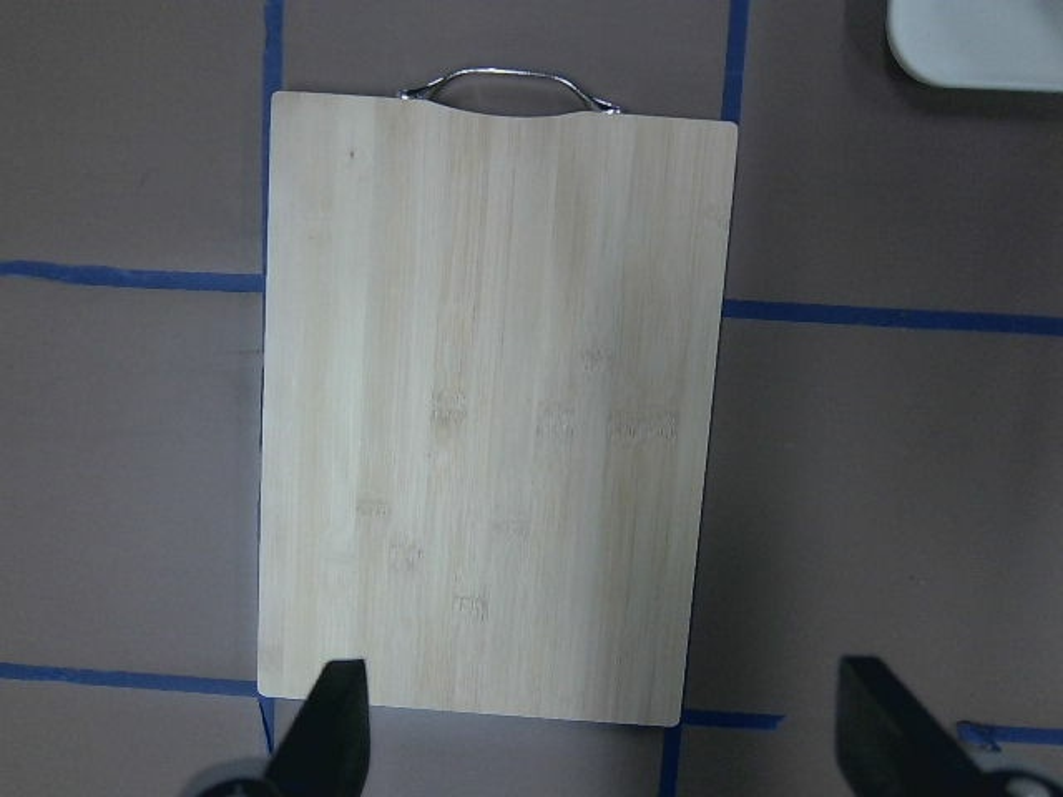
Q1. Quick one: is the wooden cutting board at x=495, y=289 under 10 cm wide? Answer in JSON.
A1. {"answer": false}

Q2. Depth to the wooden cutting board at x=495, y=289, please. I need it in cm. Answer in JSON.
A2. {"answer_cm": 40.9}

